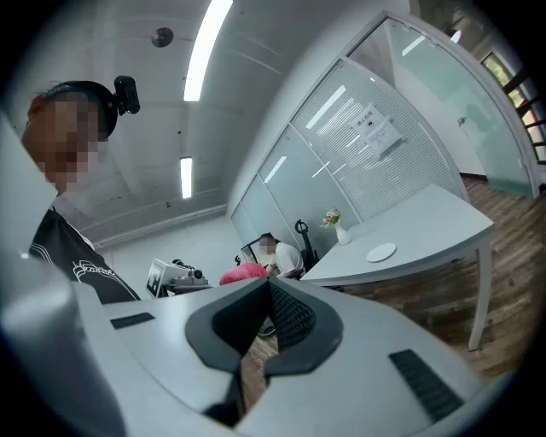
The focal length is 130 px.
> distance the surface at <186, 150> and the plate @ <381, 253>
Approximately 3.73 metres
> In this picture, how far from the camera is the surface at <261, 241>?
Approximately 1.67 metres
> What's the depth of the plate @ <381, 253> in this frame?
Approximately 0.50 metres
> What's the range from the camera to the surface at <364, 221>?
Approximately 1.31 metres
